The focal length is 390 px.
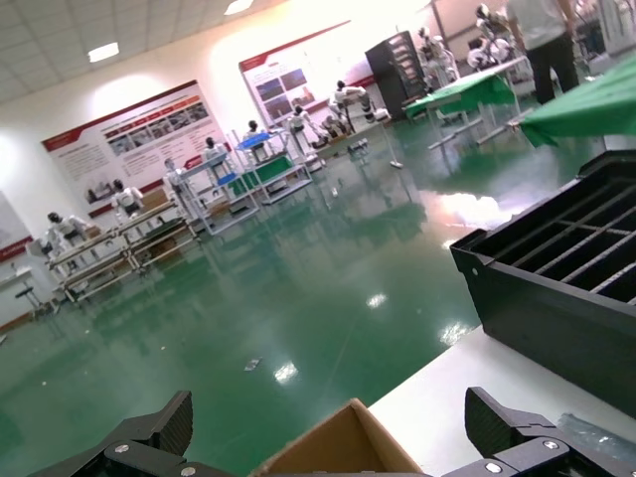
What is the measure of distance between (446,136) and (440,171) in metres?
1.418

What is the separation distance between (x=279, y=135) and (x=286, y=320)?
4685 mm

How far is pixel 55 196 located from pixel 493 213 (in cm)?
663.3

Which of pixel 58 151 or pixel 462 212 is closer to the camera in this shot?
pixel 462 212

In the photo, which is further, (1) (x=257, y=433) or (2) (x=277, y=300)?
(2) (x=277, y=300)

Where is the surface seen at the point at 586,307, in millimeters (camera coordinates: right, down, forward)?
(270, 71, 383)

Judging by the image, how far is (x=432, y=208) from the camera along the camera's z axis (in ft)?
11.508

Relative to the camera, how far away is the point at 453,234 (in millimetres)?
2987

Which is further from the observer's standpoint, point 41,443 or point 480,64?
point 480,64

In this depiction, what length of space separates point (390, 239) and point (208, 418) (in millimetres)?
2019

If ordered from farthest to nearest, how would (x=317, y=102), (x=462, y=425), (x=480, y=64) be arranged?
(x=317, y=102) → (x=480, y=64) → (x=462, y=425)

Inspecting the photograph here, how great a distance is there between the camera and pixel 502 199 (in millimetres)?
3056

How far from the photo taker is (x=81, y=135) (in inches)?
253.15

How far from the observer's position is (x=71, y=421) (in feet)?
9.367

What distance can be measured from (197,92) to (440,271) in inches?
236.51

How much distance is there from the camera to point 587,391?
45.3cm

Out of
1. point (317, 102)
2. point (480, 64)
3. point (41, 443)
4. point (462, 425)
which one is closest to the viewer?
point (462, 425)

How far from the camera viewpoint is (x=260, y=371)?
2.447 m

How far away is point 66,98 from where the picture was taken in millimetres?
6331

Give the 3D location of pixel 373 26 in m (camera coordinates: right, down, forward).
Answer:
(1.144, -4.158, 7.660)

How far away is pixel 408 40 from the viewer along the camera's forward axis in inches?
278.70

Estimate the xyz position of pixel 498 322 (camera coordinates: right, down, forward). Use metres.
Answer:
(0.261, 0.122, 0.553)

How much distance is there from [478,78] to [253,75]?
4247 millimetres
